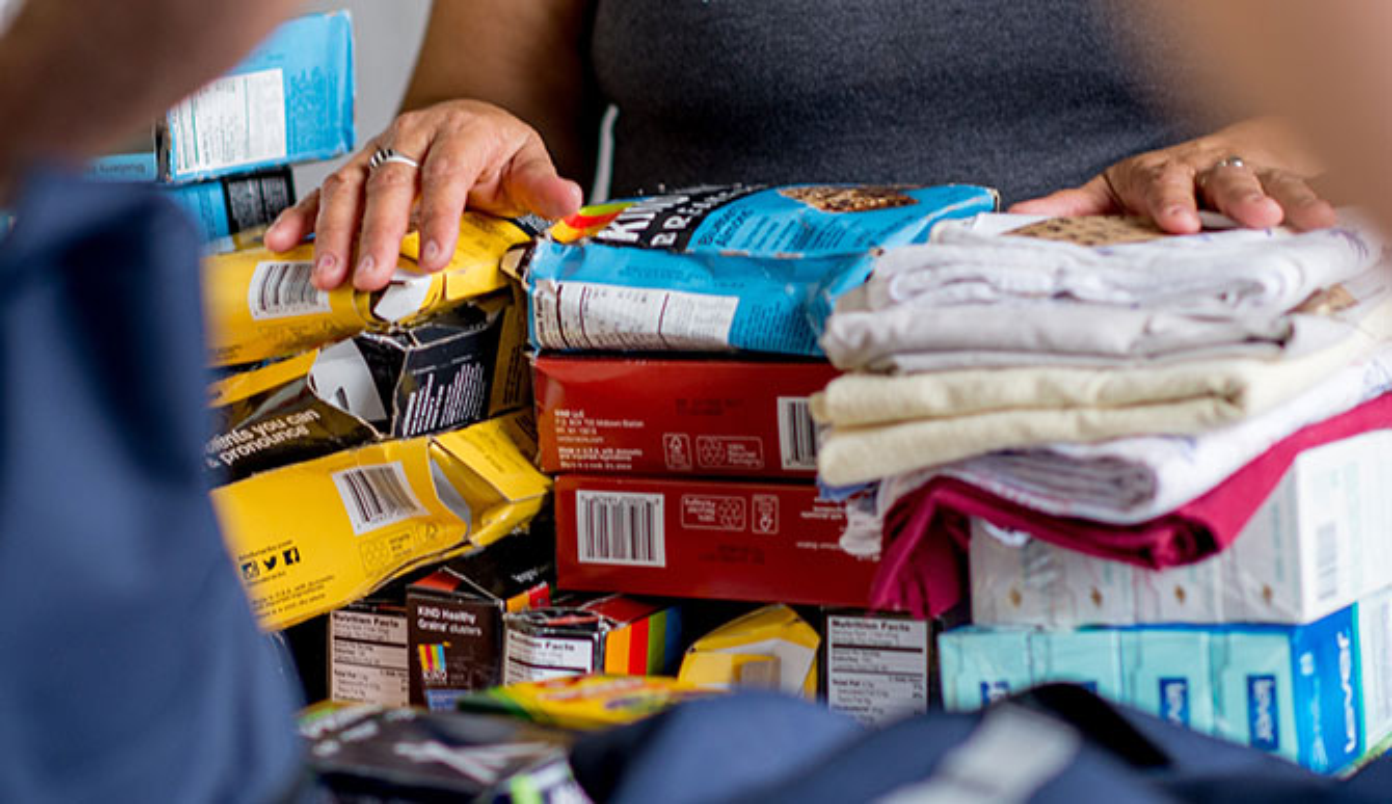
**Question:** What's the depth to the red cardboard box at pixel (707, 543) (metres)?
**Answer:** 0.950 metres, roughly.

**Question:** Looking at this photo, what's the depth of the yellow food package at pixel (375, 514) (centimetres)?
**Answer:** About 98.0 centimetres from the camera.

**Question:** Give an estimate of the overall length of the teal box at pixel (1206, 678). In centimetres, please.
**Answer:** That's around 17.0 centimetres.

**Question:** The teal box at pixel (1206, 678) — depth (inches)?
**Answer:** Roughly 32.5 inches from the viewpoint.

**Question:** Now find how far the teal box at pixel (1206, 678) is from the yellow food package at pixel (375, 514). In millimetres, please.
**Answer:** It comes to 375 millimetres.

